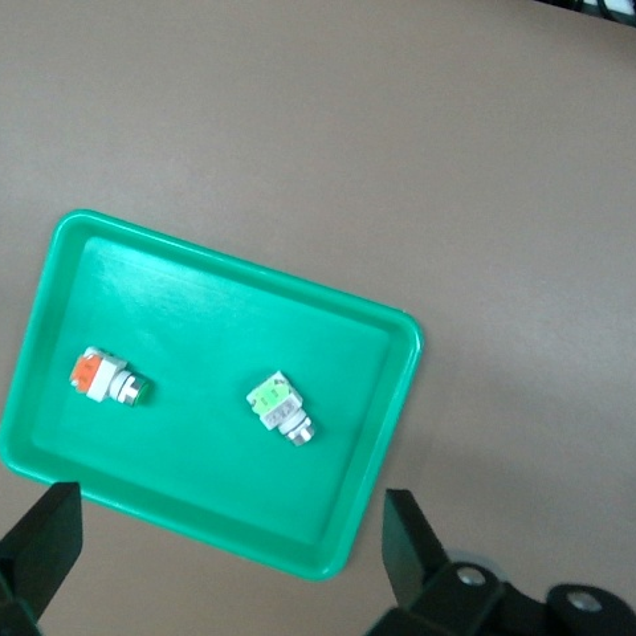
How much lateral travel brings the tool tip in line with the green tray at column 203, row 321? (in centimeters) Left by 4.7 cm
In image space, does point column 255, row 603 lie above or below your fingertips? Below
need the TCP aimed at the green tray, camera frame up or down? Up
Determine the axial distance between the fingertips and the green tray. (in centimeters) 31.1 cm
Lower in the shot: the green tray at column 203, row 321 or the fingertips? The fingertips
